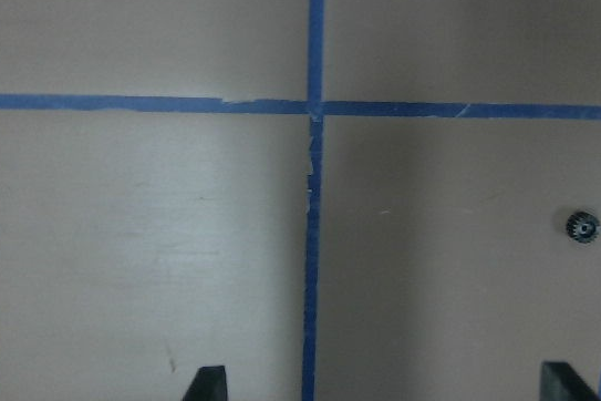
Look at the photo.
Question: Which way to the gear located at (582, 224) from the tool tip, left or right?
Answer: right

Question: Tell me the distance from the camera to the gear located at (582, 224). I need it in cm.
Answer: 38.0

